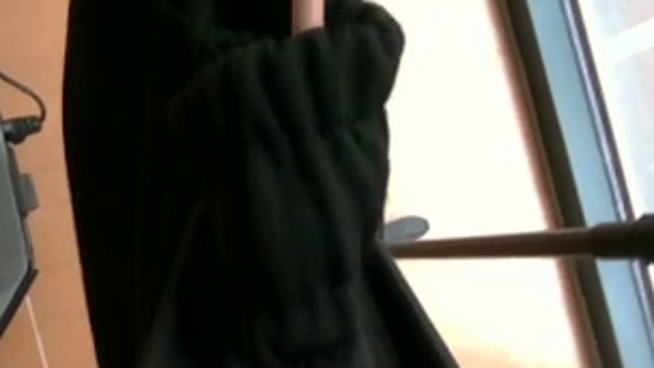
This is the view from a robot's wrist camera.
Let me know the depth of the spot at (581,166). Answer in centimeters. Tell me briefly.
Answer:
From the viewpoint of this photo, the spot at (581,166) is 128.4 cm away.
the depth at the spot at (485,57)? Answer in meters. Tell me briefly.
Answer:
The z-distance from the camera to the spot at (485,57) is 1.258 m.
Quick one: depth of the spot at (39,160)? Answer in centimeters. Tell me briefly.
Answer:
From the viewpoint of this photo, the spot at (39,160) is 113.9 cm away.
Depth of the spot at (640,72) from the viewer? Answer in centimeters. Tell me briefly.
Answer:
Measured from the camera, the spot at (640,72) is 130.7 cm away.
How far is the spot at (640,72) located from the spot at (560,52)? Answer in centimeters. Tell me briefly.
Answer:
The estimated distance from the spot at (560,52) to the spot at (640,72) is 15.0 cm.
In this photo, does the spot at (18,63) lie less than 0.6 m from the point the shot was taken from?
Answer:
No
